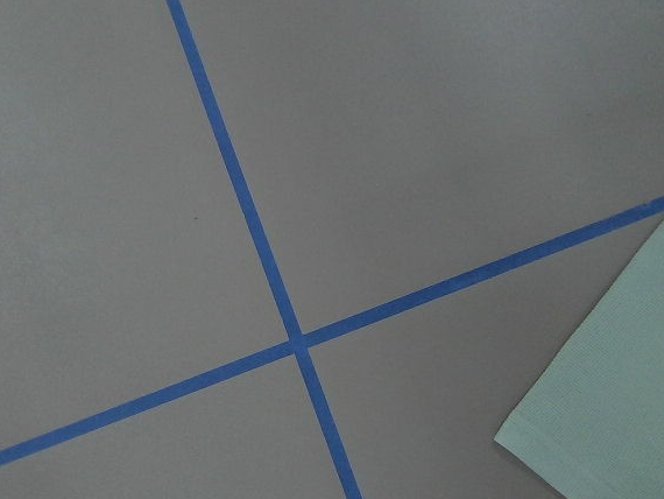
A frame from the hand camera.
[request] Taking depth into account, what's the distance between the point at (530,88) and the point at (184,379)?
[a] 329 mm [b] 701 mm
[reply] [a]
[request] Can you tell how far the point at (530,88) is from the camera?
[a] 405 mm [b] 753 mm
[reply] [a]
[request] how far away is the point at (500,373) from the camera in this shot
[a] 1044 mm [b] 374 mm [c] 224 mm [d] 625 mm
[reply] [b]
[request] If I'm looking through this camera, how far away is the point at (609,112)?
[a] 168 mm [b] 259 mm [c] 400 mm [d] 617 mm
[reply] [c]
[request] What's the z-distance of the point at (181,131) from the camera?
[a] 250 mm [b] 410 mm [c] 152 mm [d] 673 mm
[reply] [b]
